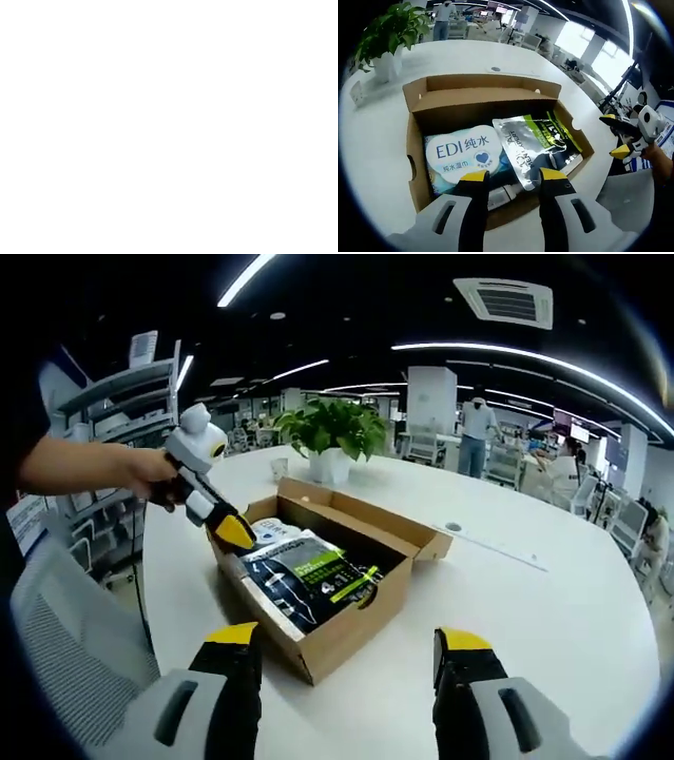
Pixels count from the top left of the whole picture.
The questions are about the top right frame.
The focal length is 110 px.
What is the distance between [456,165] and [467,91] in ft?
0.591

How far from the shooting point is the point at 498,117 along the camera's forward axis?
0.196m

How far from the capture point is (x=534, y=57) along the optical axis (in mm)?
805

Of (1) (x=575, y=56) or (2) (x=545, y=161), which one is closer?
(2) (x=545, y=161)

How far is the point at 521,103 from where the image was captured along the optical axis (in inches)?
7.87

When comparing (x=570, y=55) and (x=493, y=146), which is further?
(x=570, y=55)

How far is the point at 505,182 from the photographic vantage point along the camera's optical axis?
15.9cm

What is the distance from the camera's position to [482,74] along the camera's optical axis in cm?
27.9

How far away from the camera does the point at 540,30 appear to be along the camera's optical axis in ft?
13.985

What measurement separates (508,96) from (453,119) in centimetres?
11.8

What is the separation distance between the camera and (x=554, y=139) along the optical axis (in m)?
0.194

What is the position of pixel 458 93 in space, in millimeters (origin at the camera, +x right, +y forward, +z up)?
(-114, 215, 61)

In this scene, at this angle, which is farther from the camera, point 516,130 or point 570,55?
point 570,55

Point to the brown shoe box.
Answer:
(416, 173)

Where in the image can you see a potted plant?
[387,31]

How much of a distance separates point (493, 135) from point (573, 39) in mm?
5714

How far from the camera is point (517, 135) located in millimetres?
172

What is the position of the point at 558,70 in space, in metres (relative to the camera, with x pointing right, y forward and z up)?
(0.388, 0.786, 0.413)

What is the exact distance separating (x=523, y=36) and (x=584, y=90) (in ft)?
6.845
